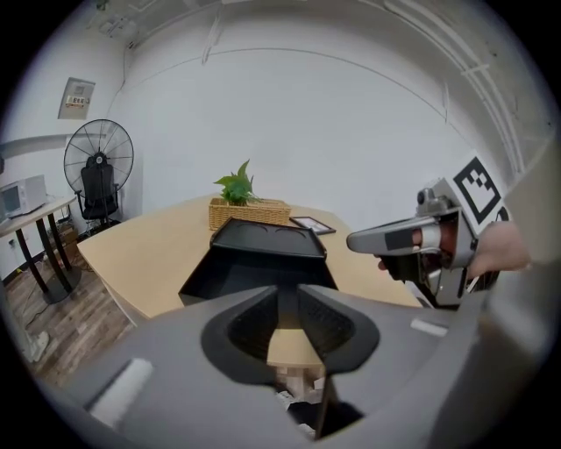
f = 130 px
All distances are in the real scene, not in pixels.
straight-line distance point (394, 274) to point (256, 149):
107.0 cm.
farther target (point (394, 274), point (301, 126)):
Point (301, 126).
distance point (340, 265) to point (301, 126):
97.5 cm.
camera range to point (259, 195):
103.6 cm.
point (340, 265) camera range:
36.8 cm.
